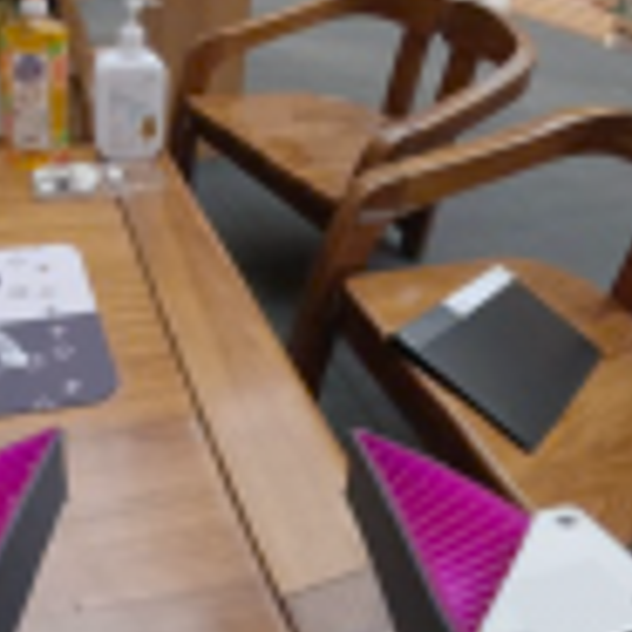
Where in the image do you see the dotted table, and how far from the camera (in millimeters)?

I can't spot any dotted table.

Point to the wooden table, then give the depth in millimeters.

x=125, y=485, 351 mm

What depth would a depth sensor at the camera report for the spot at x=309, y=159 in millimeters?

The spot at x=309, y=159 sits about 1170 mm away.

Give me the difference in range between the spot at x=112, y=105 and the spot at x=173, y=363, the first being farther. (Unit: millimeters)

That's about 187 mm.

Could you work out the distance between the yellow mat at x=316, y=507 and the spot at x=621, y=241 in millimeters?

This photo doesn't show any yellow mat.

